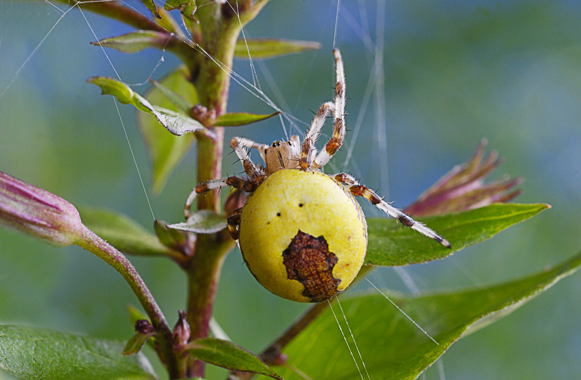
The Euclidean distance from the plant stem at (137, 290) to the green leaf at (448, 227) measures 0.031 m.
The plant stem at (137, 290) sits 0.061 m from the camera.
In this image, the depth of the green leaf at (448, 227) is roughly 0.069 m.
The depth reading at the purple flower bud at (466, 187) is 0.083 m.
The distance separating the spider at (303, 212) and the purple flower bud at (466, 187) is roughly 0.027 m.
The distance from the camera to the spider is 0.064 m.
